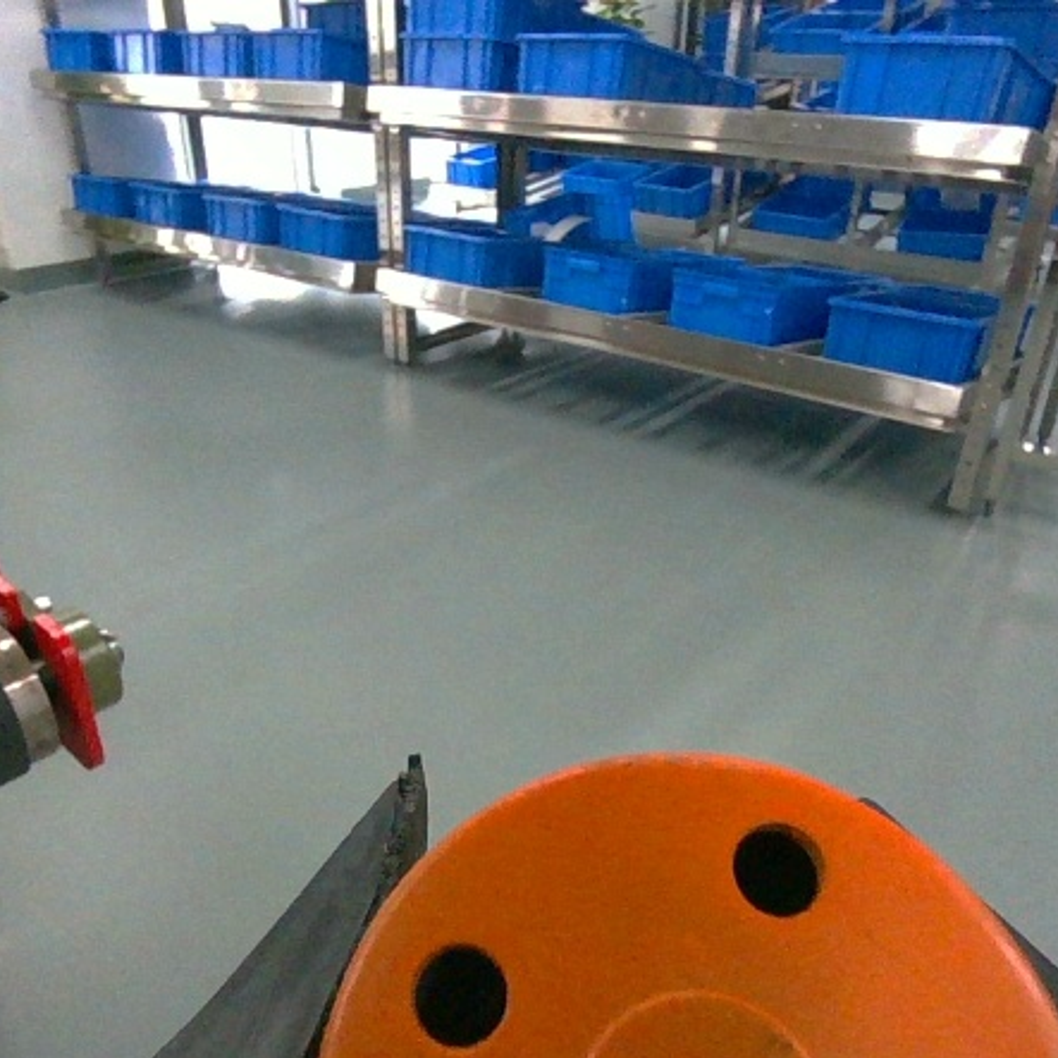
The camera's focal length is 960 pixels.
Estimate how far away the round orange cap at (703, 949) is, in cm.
7.1
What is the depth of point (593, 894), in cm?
6.9
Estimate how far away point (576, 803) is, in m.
0.070
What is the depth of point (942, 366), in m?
2.269
